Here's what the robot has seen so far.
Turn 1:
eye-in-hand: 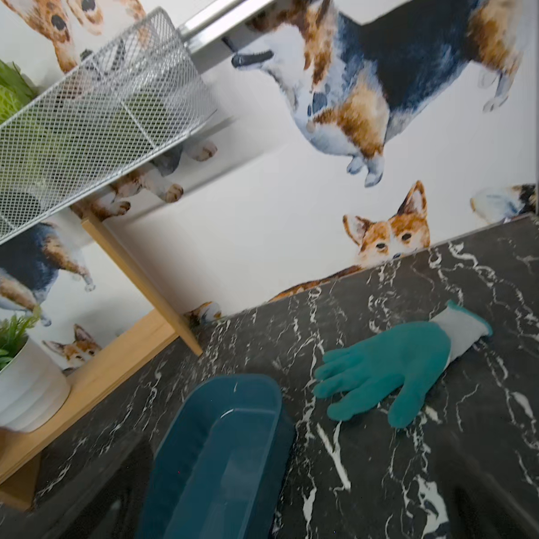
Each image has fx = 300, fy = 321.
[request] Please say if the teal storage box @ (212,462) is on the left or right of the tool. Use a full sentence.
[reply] To line up with the teal storage box @ (212,462), the gripper must shift left.
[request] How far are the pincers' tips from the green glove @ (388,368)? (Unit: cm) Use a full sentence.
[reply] Right now, the green glove @ (388,368) is 31.4 cm from the gripper tips.
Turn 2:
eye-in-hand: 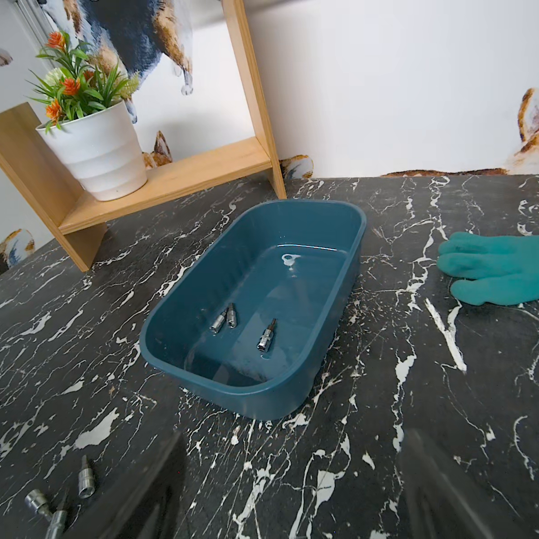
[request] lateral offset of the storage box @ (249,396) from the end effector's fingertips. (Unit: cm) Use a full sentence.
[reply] The arm's lateral step to align the jaws with the storage box @ (249,396) is 3.1 cm to the left.
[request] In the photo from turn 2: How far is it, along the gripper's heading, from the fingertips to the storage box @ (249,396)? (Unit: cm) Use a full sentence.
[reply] The storage box @ (249,396) lies ahead of the gripper tips, along the gripper axis, by 8.5 cm.
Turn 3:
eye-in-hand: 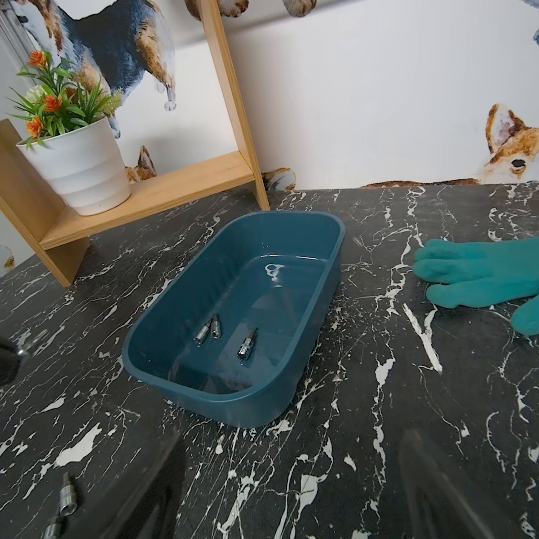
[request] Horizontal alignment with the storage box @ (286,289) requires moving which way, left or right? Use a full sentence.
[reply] Relative to my fingers, the storage box @ (286,289) is on my left.
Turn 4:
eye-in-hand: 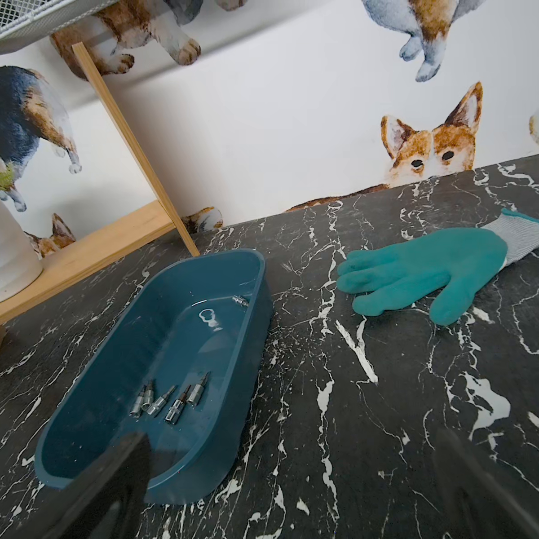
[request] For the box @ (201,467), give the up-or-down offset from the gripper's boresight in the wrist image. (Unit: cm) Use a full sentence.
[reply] In tool coordinates, the vertical delta from the gripper's pointing axis to the box @ (201,467) is 12.0 cm down.
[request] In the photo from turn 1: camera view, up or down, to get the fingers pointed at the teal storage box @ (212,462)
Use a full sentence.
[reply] Going by the hand-eye camera, the hand must shift toward the teal storage box @ (212,462) down.
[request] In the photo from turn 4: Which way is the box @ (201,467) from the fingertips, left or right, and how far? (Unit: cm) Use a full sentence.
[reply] The arm's lateral step to align the jaws with the box @ (201,467) is 6.6 cm to the left.
